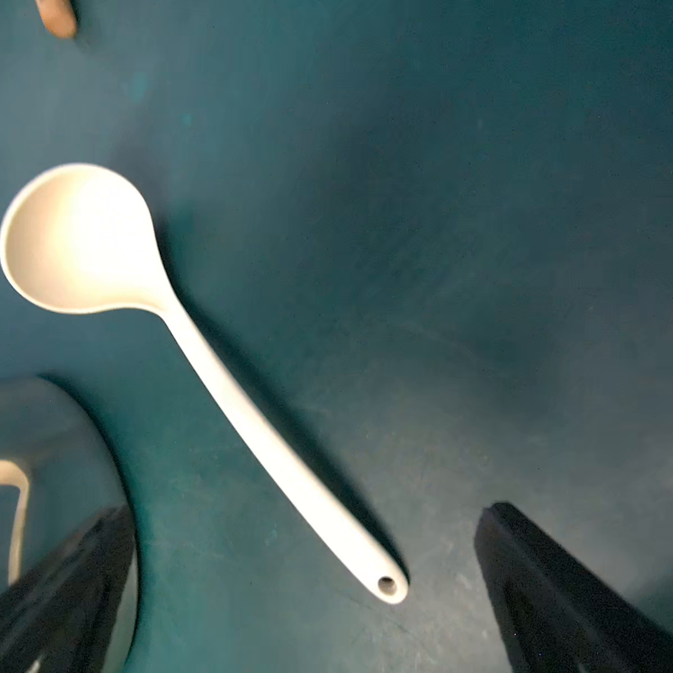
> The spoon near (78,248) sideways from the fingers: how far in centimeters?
Left 13.7 cm.
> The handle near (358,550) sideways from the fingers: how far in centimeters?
Right 2.3 cm.
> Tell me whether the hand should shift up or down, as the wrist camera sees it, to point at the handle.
Down.
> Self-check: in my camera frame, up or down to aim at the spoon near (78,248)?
Up.
